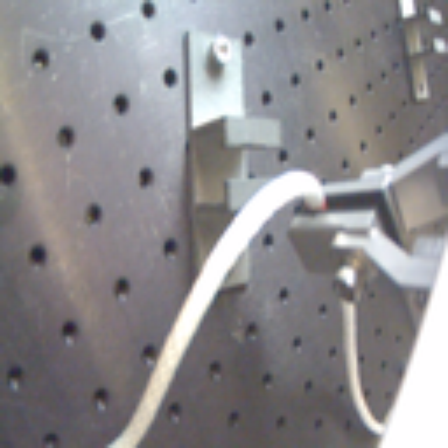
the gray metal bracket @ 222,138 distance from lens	14 cm
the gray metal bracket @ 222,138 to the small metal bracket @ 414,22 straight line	24 cm
